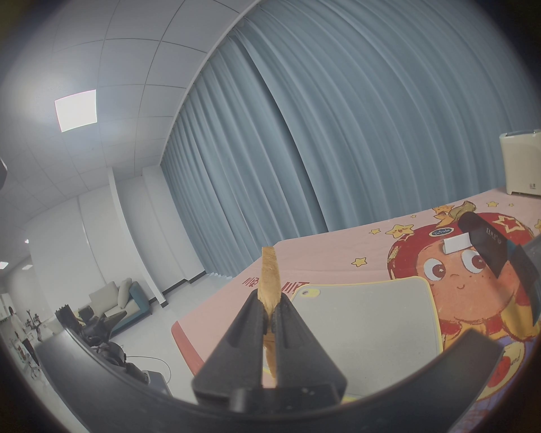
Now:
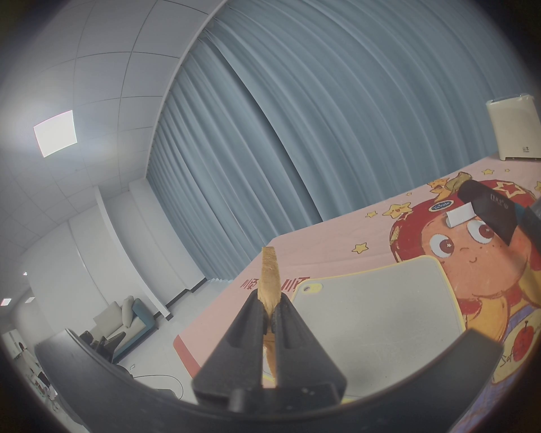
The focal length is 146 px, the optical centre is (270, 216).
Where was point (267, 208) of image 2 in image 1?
[275, 211]
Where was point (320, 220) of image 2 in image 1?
[326, 230]
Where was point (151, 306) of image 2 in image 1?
[148, 291]
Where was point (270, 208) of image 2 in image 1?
[278, 212]
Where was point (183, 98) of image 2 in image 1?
[206, 92]
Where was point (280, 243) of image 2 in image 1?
[283, 247]
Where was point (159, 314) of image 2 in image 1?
[154, 299]
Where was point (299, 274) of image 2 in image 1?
[300, 278]
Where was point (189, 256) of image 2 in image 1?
[192, 248]
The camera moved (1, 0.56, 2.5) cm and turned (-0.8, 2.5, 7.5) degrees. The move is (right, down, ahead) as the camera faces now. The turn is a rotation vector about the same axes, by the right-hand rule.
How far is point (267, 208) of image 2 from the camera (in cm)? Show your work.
Same point in image 1: (275, 211)
Lens distortion: small
Without the rotation = (275, 211) rotated by (0.8, -2.5, -7.5) degrees = (268, 209)
Disparity in x = 268 − 267 = 1 px, too small to triangulate
Depth by eye ≈ 130.4 cm
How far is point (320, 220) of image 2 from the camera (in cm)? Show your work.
Same point in image 1: (326, 230)
Lens distortion: small
Without the rotation = (326, 230) rotated by (0.8, -2.5, -7.5) degrees = (320, 221)
Disparity in y = 221 − 220 = 1 px, too small to triangulate
Depth by eye ≈ 107.0 cm
